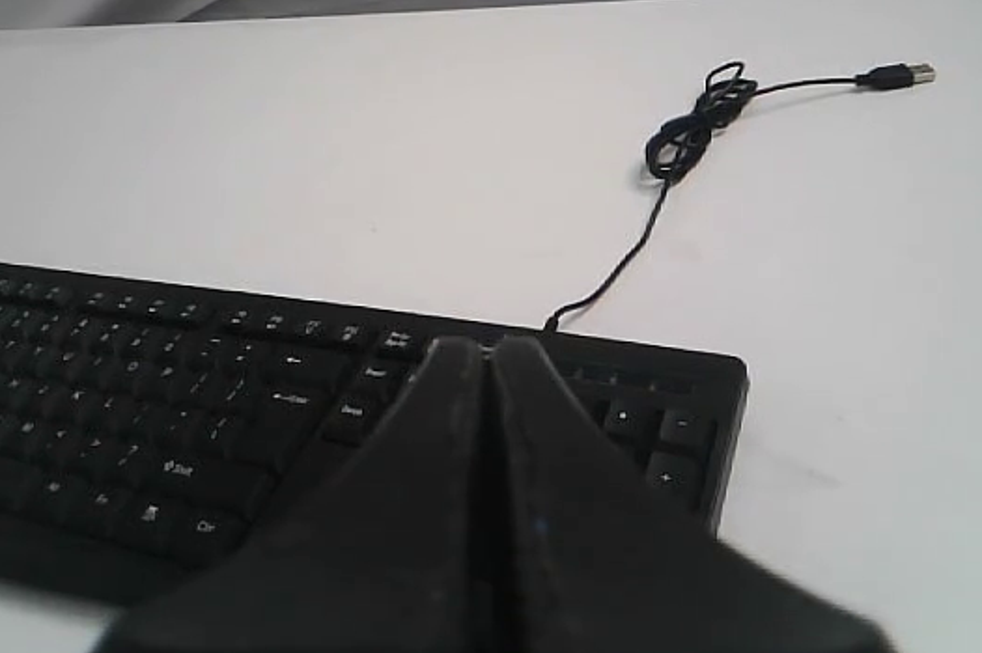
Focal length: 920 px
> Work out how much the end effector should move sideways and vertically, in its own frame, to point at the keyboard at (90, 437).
left 14.9 centimeters, down 14.3 centimeters
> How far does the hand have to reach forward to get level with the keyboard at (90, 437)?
around 20.8 centimeters
